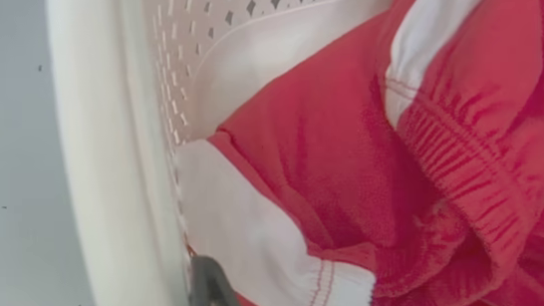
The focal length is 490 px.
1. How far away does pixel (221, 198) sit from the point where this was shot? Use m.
It's 0.165 m away.
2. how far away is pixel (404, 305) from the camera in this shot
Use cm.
It's 18.0 cm away.
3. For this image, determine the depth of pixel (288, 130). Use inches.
About 7.5 in.
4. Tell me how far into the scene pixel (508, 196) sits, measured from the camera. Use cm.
Roughly 16.3 cm.
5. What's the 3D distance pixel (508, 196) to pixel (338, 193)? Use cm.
I get 5.3 cm.
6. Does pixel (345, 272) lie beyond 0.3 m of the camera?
No.
